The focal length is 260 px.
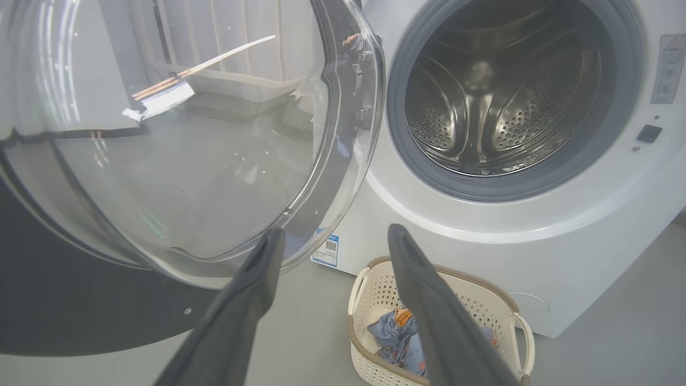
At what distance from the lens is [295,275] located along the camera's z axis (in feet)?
2.047

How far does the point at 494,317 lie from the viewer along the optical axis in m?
0.472

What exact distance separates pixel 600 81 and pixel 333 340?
58.5 cm

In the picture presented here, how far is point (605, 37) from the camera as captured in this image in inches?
11.42

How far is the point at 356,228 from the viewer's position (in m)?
0.543

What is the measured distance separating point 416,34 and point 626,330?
794 millimetres

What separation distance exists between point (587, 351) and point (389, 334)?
17.39 inches

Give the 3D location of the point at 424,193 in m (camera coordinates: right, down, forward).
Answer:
(0.150, 0.011, 0.472)

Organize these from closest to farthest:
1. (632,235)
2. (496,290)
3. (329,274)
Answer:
(632,235) < (496,290) < (329,274)

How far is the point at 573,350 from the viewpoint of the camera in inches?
20.38

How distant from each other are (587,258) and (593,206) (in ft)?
0.308

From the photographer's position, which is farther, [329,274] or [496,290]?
[329,274]

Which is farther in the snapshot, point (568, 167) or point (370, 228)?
point (370, 228)

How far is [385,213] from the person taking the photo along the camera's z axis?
19.65 inches

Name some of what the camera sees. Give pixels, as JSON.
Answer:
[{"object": "open door", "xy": [187, 160]}]

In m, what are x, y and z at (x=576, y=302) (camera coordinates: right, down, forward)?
(0.424, 0.206, 0.456)

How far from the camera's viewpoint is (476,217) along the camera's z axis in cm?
45.9

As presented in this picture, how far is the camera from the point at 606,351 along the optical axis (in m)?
0.519
